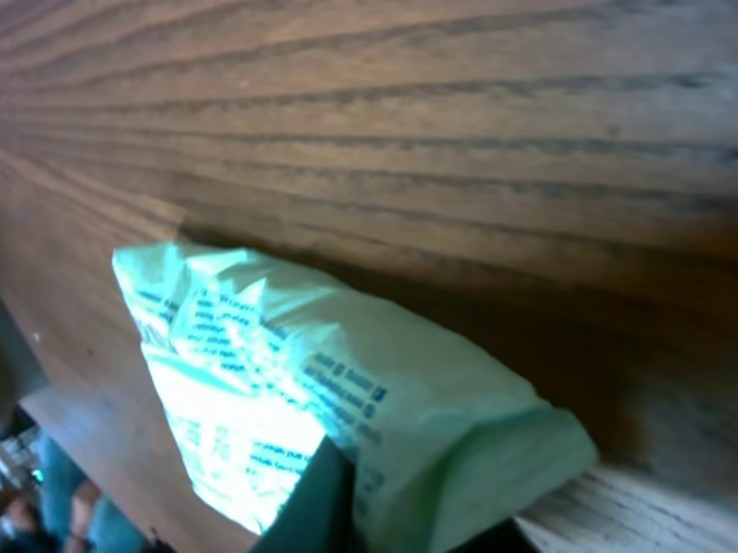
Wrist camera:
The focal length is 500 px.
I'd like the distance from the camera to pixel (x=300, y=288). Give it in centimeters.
about 9.8cm
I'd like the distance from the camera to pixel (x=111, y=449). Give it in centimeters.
about 38.8cm
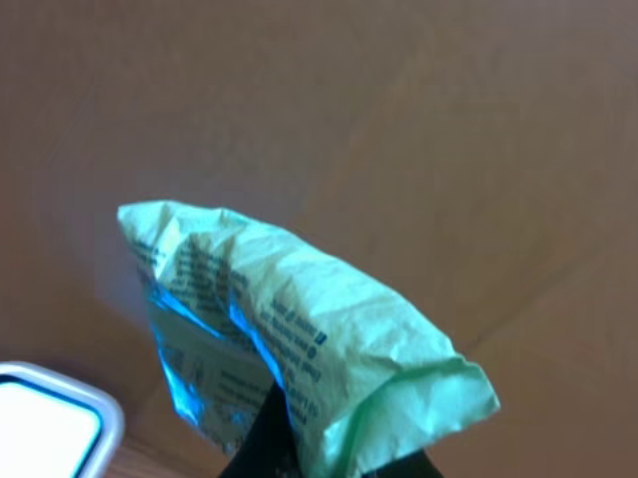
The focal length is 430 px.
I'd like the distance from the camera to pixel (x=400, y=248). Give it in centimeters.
about 25.4cm
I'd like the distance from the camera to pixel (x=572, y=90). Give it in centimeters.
about 19.7cm
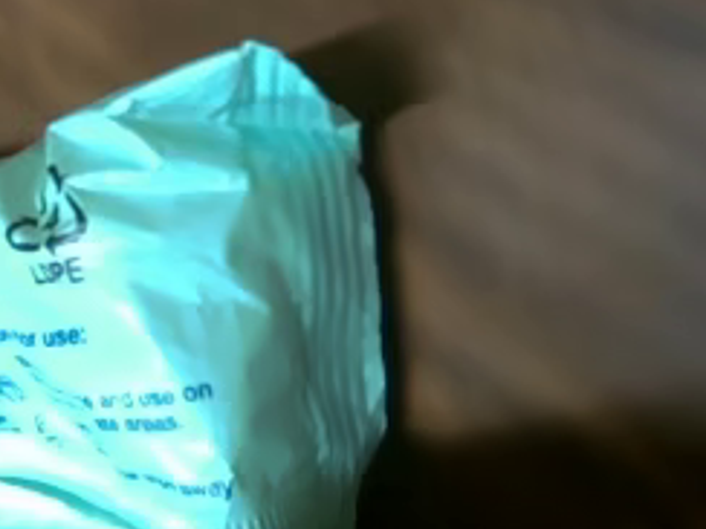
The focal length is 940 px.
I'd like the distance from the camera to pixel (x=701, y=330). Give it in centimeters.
about 7.3cm
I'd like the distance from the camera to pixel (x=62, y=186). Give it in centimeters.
about 7.6cm
